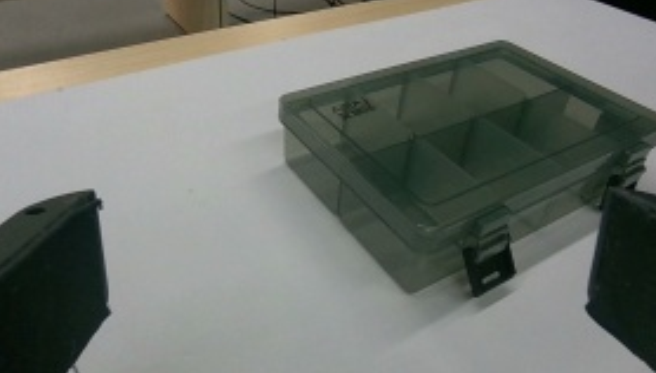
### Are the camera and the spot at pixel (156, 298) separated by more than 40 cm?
No

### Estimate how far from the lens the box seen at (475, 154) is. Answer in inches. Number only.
12.3

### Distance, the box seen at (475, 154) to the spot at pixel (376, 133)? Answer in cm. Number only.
6.6

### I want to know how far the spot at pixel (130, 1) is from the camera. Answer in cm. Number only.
229.0

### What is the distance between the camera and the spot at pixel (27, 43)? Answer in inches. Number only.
74.7

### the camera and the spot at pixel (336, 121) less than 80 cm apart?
Yes

